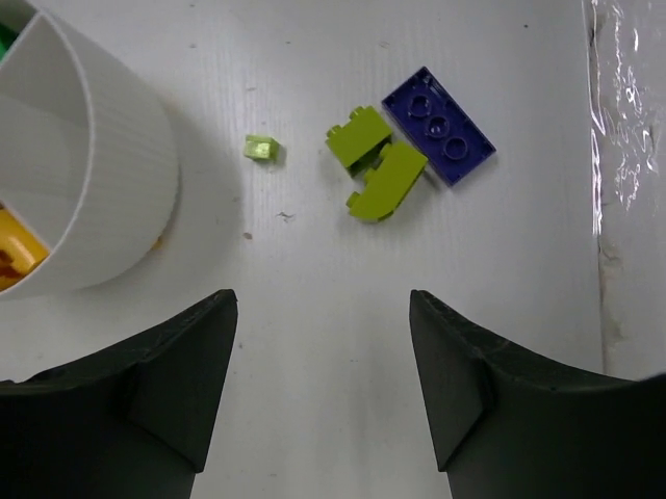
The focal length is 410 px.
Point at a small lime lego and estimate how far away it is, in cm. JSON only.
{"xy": [260, 148], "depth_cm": 24.1}
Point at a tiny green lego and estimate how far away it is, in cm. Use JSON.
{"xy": [355, 142], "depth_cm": 21.7}
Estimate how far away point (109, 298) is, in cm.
27.2
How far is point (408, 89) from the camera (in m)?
0.23
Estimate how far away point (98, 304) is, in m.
0.27
